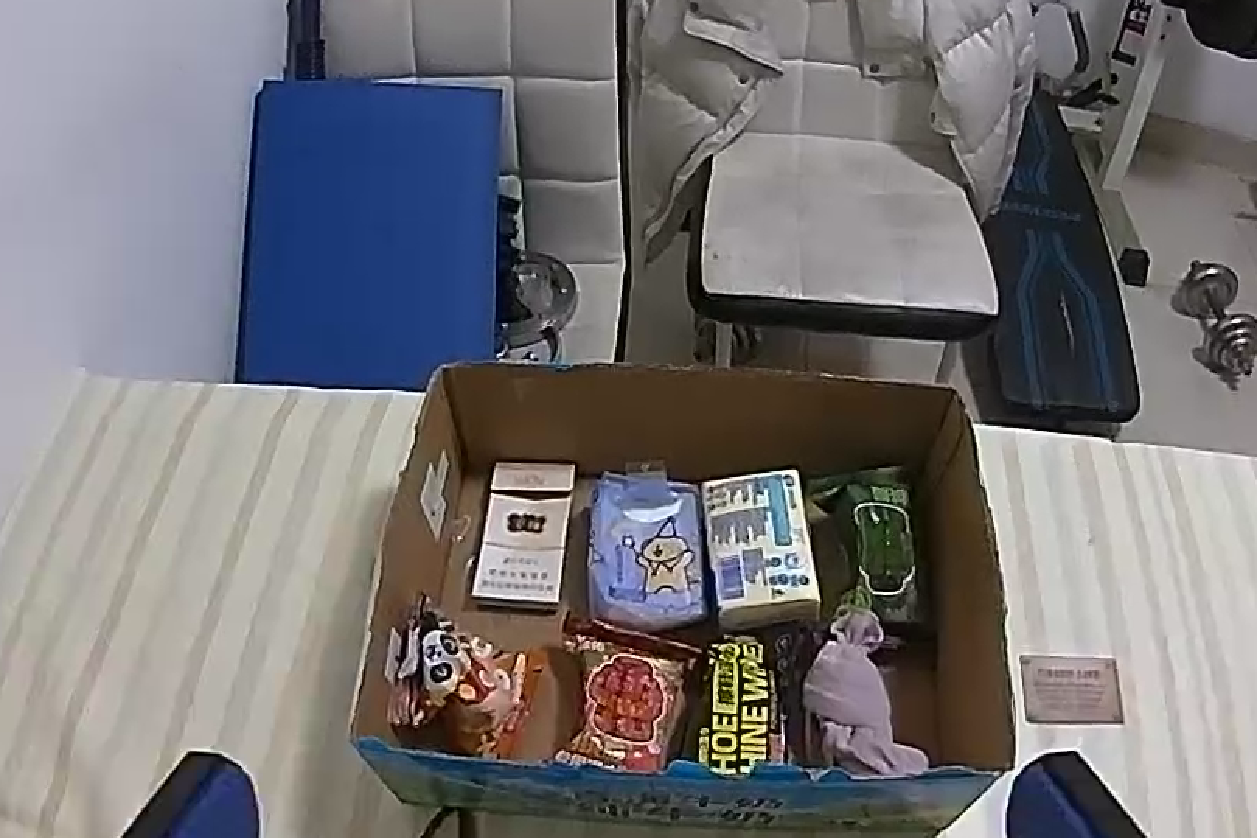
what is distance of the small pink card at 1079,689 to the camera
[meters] The small pink card at 1079,689 sits about 0.562 meters away.
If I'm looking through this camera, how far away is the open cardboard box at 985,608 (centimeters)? Estimated at 49.1 centimeters.
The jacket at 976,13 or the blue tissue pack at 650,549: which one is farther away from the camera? The jacket lies farther out.
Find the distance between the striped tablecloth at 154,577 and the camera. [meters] Somewhere near 0.610 meters.
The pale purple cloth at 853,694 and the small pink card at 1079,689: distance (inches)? I get 6.9 inches.
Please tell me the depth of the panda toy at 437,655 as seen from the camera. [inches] 20.1 inches or so.
